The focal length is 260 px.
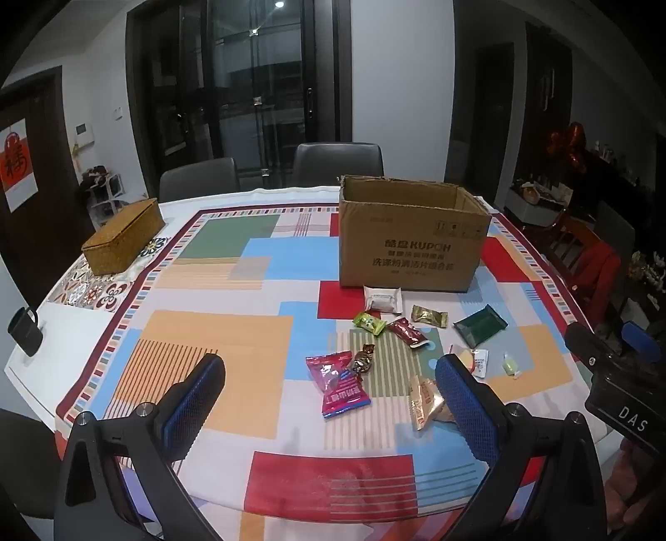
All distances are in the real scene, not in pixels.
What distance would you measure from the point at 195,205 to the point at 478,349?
0.900 metres

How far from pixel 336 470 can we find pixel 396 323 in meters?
0.213

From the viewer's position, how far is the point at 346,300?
0.412 m

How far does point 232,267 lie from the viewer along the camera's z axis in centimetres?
48.4

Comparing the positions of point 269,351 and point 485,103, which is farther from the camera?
point 485,103

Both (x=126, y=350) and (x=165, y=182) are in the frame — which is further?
(x=165, y=182)

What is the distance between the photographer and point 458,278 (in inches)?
15.43

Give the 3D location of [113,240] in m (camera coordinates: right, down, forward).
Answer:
(-0.525, -0.103, 0.449)

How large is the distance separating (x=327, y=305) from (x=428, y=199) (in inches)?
11.11

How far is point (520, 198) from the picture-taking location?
1.840 metres

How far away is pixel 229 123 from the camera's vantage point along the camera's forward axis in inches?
53.51

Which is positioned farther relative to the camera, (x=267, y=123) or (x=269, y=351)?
(x=267, y=123)

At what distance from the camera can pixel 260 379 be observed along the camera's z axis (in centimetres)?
30.3

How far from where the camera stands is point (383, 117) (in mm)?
1216

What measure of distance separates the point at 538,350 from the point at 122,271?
2.950 ft

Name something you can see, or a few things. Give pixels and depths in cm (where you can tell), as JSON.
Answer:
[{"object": "tan packet", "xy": [425, 401], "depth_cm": 24.8}, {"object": "gold packet", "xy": [428, 316], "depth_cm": 36.6}, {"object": "pink-red packet", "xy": [337, 385], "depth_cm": 27.4}, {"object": "woven lidded box", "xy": [122, 237], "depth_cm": 47.9}, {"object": "open cardboard box", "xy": [413, 245], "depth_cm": 36.3}, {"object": "dark mug", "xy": [25, 331]}]

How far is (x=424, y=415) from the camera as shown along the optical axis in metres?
0.240

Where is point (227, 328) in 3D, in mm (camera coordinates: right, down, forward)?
(-158, 71, 367)
